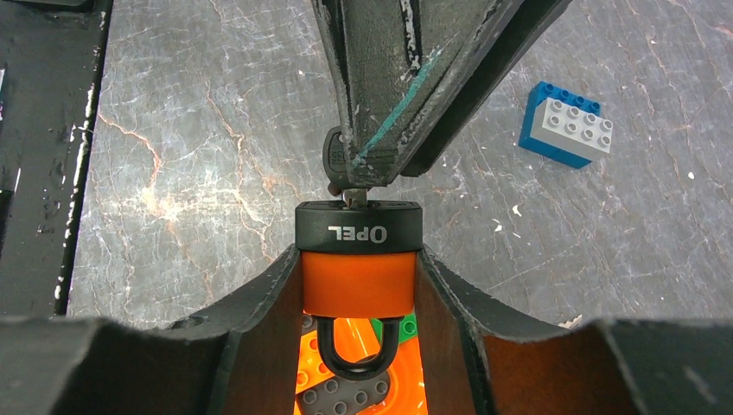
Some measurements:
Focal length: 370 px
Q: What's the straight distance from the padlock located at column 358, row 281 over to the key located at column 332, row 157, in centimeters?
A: Approx. 4.5 cm
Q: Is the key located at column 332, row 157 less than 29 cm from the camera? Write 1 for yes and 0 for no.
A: 1
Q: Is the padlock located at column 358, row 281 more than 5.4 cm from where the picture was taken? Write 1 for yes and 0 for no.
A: 1
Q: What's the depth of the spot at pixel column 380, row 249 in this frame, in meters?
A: Approx. 0.129 m
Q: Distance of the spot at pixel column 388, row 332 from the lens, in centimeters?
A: Approx. 14.3 cm
